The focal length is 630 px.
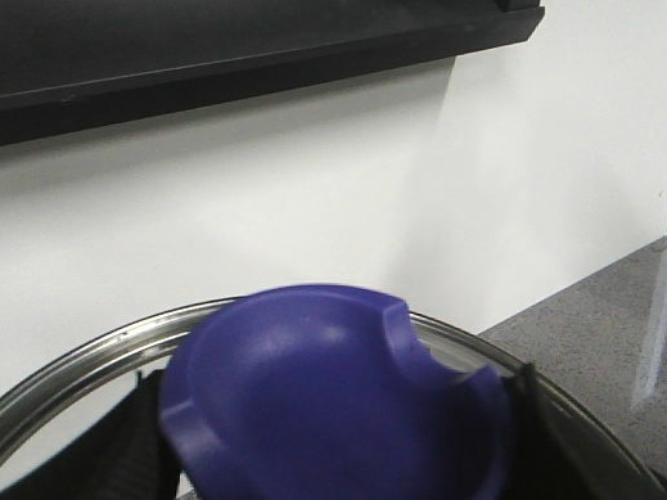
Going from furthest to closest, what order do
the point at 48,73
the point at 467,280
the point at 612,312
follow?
the point at 612,312, the point at 467,280, the point at 48,73

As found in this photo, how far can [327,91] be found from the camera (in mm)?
445

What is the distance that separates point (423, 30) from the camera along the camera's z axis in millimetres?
393

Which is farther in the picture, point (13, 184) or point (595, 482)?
point (13, 184)

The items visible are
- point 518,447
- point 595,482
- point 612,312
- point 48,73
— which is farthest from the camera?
point 612,312

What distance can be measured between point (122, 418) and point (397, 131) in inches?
16.84

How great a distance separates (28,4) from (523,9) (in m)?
0.311

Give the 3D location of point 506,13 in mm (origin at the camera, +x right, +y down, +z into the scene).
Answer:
(118, -160, 424)

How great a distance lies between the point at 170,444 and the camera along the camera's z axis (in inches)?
3.73

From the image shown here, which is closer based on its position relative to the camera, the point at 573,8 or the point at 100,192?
the point at 100,192

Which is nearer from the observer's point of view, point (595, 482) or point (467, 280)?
point (595, 482)

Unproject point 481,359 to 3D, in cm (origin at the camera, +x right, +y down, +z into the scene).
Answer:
(5.5, 4.1, 23.7)

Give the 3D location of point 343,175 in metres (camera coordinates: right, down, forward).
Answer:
(0.008, -0.057, 0.477)

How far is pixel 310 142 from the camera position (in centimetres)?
45.1

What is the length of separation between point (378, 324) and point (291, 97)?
33.7 cm

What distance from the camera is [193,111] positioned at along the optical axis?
0.394 metres

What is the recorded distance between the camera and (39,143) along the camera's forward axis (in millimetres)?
349

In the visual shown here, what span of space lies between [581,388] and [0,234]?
470mm

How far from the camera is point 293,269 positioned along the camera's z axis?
48.0 cm

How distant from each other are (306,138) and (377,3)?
107 mm

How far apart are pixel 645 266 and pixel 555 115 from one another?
0.246m

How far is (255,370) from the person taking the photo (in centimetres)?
11.3

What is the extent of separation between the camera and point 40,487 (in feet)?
0.240
